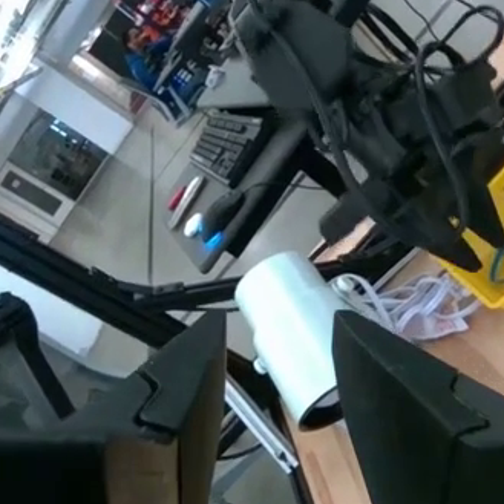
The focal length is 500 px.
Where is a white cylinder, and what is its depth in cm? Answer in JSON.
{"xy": [288, 304], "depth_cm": 47.4}
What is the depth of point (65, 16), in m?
4.523
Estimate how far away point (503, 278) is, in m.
0.465
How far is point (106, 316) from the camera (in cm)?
56.2
